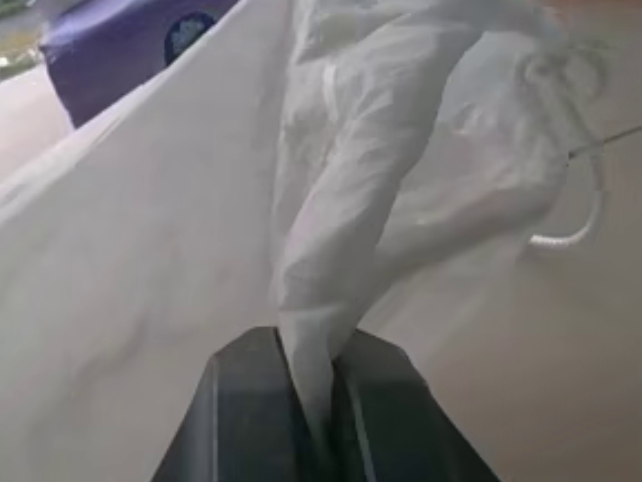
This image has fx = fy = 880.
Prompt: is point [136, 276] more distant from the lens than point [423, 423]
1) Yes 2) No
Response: 1

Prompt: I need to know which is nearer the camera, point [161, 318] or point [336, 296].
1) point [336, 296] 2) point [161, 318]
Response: 1

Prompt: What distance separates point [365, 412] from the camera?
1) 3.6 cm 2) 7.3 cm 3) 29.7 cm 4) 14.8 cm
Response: 2

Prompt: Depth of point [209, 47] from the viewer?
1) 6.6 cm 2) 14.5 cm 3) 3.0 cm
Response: 2

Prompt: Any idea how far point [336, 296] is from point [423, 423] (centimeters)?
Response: 1.7 cm

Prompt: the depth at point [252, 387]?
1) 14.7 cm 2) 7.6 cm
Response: 2

